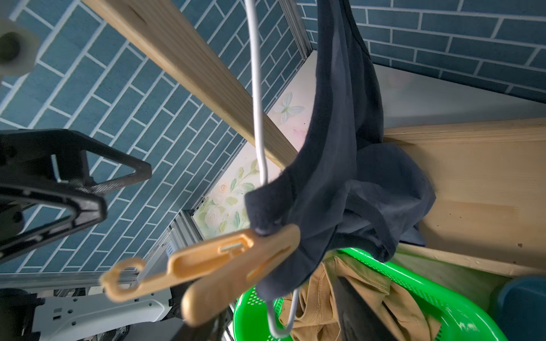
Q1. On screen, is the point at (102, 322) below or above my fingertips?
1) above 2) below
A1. 2) below

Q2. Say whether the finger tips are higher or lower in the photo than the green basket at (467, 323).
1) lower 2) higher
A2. 2) higher

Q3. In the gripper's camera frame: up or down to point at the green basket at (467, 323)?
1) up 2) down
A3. 2) down

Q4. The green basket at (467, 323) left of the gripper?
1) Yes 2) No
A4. 2) No

